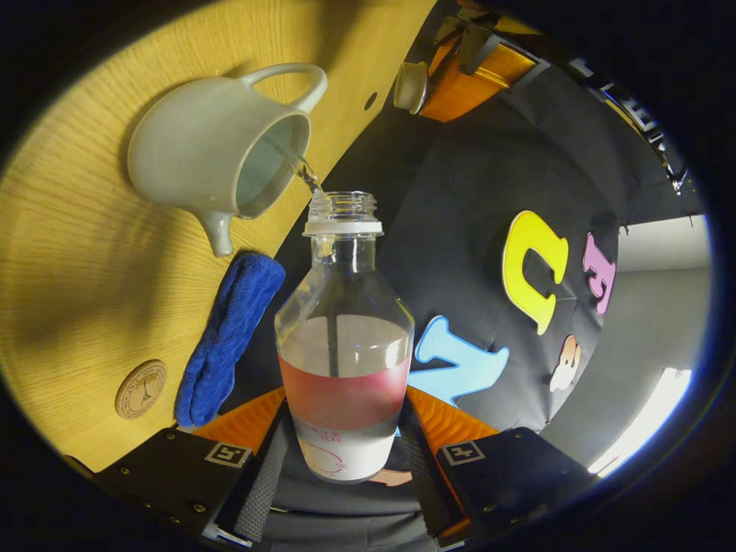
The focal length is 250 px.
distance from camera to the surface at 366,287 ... 8.7 centimetres
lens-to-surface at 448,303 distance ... 50.2 centimetres
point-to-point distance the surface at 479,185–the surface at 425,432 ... 60.9 centimetres
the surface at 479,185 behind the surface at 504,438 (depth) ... 46.4 centimetres
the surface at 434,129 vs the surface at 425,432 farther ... The surface at 434,129
